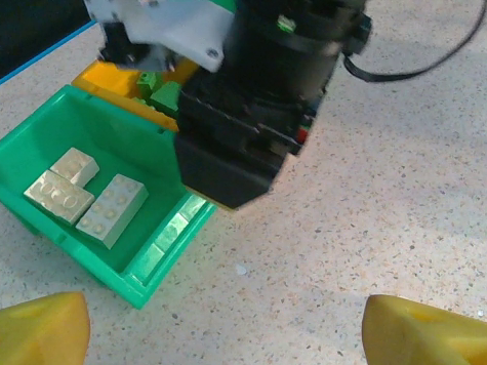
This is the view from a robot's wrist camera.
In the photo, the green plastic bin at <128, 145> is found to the left of the gripper.
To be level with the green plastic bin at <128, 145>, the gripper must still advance 0.27 m.
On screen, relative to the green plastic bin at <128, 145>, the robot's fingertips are lower.
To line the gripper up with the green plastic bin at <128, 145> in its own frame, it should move 0.09 m to the left and 0.08 m down.
